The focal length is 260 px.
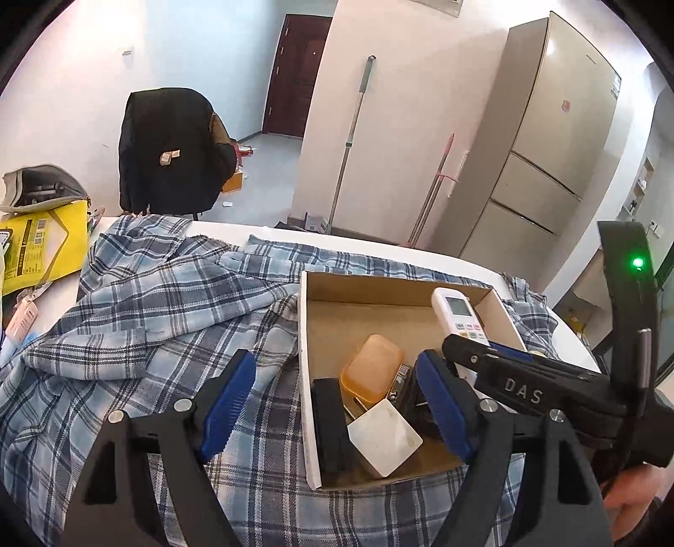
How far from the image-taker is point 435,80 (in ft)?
3.27

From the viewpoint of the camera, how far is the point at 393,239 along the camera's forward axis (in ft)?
5.47

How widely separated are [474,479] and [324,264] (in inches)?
11.36

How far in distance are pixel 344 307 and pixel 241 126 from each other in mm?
3578

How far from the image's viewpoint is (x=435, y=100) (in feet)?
3.52

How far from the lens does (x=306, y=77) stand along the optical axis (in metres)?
2.90

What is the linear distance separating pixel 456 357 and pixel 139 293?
0.29 metres

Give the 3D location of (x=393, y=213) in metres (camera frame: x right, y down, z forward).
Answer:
(0.351, -0.442, 1.546)

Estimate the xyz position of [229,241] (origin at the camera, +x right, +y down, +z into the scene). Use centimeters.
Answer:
(-13.9, -5.5, 31.0)

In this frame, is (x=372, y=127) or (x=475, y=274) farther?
(x=372, y=127)

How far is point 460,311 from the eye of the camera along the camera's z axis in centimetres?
20.0

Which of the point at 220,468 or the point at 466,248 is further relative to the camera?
the point at 466,248

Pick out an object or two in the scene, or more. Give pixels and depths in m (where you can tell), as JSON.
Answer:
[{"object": "grey bag", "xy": [38, 185]}, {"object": "black jacket", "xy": [169, 147], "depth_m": 0.894}, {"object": "orange case", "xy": [371, 366], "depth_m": 0.203}, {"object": "white block", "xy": [383, 438], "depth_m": 0.153}, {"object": "fridge", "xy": [548, 147]}, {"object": "shallow cardboard box", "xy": [379, 283], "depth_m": 0.259}]

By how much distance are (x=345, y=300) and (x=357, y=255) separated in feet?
0.32

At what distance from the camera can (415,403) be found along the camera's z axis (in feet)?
0.60

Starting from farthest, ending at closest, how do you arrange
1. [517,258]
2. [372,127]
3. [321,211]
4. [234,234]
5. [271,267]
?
[321,211], [372,127], [517,258], [234,234], [271,267]

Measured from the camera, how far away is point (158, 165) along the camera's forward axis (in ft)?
3.00

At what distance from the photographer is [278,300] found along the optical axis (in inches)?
9.95
